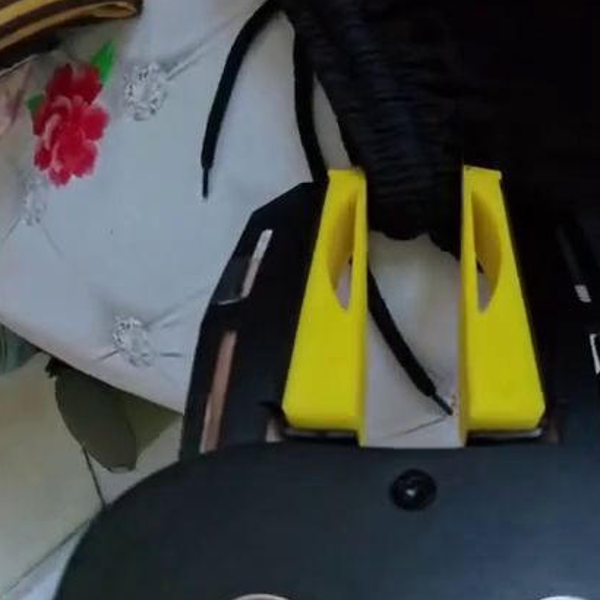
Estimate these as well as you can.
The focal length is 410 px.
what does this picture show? a gripper is held over a pale tufted surface, close to some dark gathered fabric with a black drawstring.
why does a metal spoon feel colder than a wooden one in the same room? metal conducts heat away from your hand faster than wood does.
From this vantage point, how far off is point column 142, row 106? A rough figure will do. About 23cm from the camera.
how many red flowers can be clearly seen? just one
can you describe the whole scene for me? the view looks down past a black gripper at a pale padded surface decorated with sparkly buttons and a floral print. dark gathered fabric with hanging cords fills the upper right, and a bit of striped material sits in the top left corner. light floor tiles show at the lower left.
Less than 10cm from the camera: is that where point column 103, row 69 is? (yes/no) No
